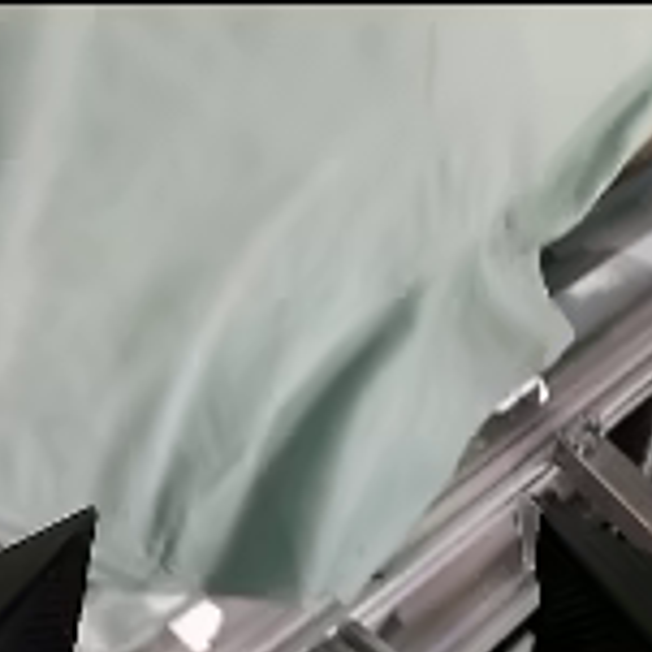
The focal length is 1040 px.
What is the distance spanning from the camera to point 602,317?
54.9cm

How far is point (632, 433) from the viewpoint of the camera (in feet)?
2.082

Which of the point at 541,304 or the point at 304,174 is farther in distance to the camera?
the point at 541,304

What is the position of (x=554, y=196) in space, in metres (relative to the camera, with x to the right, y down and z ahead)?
(0.097, -0.055, 0.445)

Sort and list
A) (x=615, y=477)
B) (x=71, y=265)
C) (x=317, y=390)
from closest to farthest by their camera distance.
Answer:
(x=71, y=265) → (x=317, y=390) → (x=615, y=477)

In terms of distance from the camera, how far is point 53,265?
26.1cm

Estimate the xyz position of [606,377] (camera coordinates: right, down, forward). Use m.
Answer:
(0.156, 0.029, 0.581)

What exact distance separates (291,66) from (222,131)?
0.028m

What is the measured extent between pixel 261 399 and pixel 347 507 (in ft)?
0.204

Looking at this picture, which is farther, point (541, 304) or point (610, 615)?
point (541, 304)

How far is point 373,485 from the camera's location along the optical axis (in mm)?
405

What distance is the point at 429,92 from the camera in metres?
0.348

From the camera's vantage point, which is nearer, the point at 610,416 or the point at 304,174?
the point at 304,174

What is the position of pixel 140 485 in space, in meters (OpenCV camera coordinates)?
(-0.058, 0.050, 0.323)

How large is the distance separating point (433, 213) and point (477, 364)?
0.094 m

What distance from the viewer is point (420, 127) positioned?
353 mm

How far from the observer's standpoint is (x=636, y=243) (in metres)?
0.543

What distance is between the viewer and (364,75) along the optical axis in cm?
31.9

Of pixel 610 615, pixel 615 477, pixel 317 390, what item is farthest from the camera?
pixel 615 477

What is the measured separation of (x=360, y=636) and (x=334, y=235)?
0.182 meters

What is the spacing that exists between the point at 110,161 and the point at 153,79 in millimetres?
23

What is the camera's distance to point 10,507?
0.286 m

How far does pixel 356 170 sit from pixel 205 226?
6.4cm
